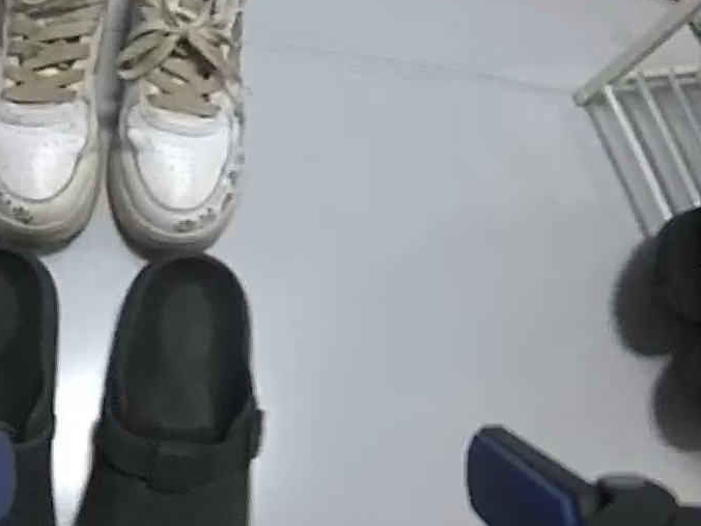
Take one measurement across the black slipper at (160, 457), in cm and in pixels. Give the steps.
Real span ≈ 10.1 cm
Edges: (94, 448), (249, 470)
Apparent span = √((249 − 94)² + (470 − 448)²) = 157 px
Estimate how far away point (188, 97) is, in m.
0.569
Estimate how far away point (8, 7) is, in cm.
54.5
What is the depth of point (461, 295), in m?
0.655
